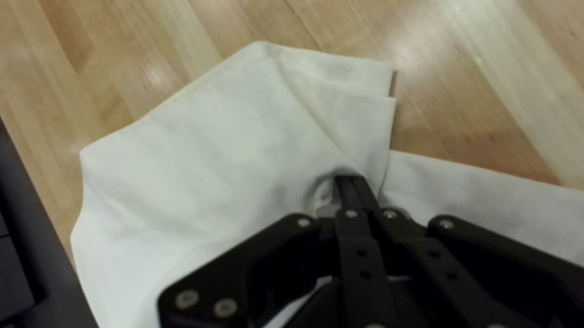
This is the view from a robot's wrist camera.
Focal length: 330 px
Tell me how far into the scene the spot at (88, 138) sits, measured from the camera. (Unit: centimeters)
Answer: 24.6 centimeters
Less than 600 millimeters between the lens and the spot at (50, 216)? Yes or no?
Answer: yes
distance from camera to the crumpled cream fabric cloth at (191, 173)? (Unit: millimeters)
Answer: 198 millimeters
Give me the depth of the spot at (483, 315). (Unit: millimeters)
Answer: 71 millimeters
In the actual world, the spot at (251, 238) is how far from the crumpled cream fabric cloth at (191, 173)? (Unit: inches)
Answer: 4.0 inches
